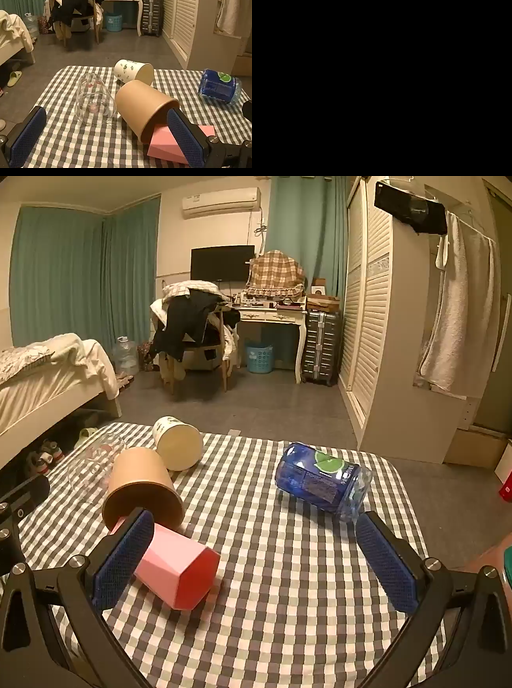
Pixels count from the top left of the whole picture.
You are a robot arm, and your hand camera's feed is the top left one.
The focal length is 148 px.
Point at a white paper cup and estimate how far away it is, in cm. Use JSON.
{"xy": [133, 71], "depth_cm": 31.9}
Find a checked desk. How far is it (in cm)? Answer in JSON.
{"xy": [87, 165], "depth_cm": 18.8}
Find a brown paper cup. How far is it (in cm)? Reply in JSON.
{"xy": [143, 105], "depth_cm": 20.6}
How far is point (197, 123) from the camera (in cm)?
24.6
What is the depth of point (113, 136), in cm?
24.0
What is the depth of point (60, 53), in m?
1.82
